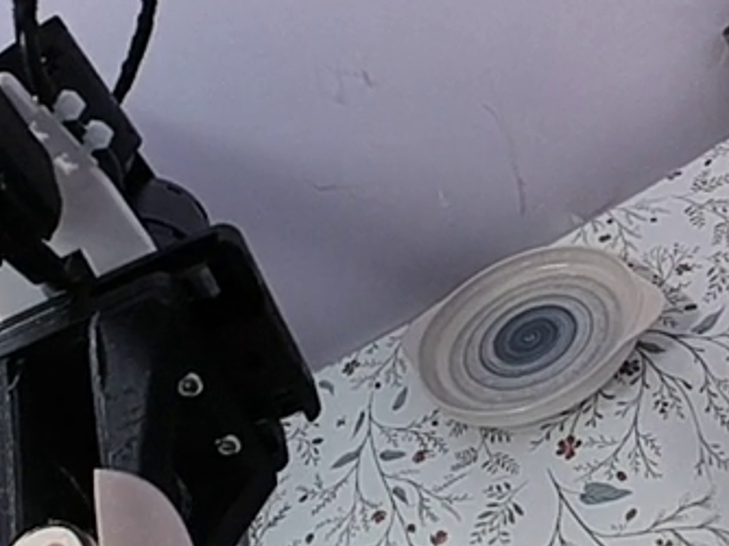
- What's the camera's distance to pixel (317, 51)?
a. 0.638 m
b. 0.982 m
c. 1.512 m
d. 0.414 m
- a. 0.638 m
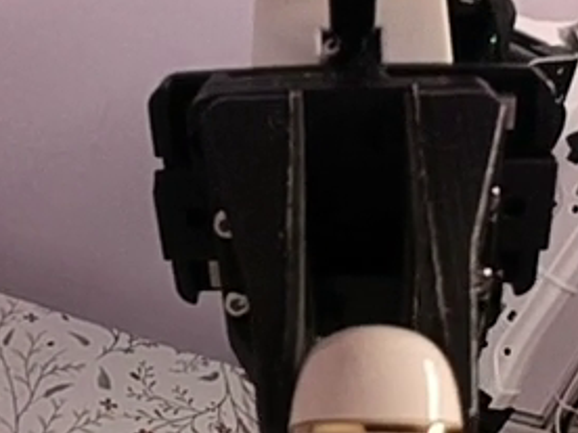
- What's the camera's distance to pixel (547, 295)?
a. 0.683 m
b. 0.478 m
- b. 0.478 m
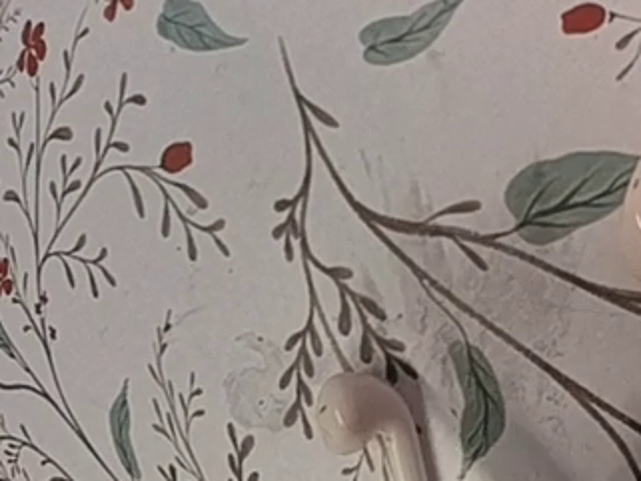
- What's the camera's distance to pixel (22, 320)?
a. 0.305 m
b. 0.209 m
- b. 0.209 m
